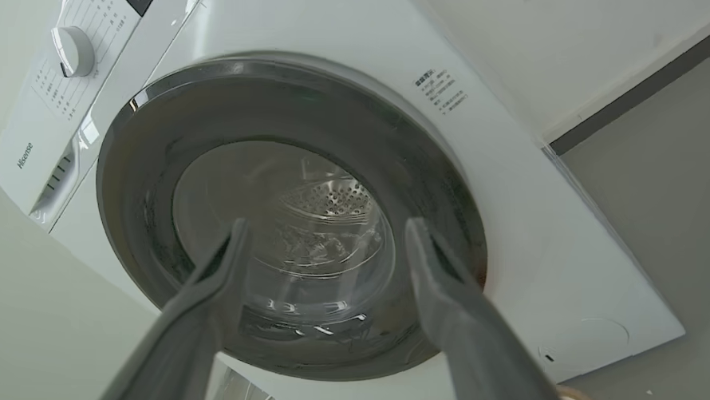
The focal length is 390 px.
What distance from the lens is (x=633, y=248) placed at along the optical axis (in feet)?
2.348

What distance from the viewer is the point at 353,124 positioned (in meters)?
0.369

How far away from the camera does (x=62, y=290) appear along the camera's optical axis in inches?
43.98

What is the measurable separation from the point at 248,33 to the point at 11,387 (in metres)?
1.123

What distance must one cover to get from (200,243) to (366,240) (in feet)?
0.802

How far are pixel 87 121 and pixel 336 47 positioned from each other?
33.7 cm

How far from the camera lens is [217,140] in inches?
16.90

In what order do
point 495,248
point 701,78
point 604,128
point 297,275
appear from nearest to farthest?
point 495,248 → point 297,275 → point 701,78 → point 604,128

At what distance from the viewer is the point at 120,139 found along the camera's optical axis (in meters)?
0.426

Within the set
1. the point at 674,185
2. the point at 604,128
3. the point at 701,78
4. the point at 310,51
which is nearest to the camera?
the point at 310,51

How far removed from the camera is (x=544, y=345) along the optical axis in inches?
22.32

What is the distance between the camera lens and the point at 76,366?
3.366ft

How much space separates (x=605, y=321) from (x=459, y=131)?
340mm

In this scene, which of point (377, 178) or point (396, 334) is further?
point (396, 334)

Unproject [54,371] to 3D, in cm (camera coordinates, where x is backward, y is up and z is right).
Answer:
(-98.4, -46.8, -81.8)

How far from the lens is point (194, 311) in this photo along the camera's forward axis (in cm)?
8.0

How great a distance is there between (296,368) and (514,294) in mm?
344

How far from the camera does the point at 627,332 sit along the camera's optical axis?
542mm

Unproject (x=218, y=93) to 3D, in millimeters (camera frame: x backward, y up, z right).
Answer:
(-373, 102, -132)

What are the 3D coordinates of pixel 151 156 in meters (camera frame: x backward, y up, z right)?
(-0.442, 0.051, -0.238)

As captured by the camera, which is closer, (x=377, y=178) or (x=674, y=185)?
(x=377, y=178)

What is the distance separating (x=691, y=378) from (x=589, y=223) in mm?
279

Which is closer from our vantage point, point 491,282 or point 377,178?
point 377,178
